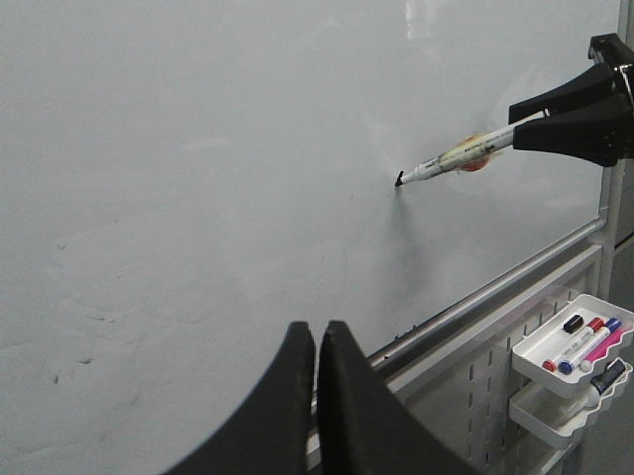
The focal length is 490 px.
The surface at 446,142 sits 45.8 cm from the camera.
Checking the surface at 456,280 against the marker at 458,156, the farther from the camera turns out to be the surface at 456,280.
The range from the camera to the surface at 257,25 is 31.3 cm.
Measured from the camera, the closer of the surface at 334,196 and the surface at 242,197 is the surface at 242,197.
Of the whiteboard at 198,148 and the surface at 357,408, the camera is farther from the whiteboard at 198,148.
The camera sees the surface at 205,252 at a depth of 32.6 cm.
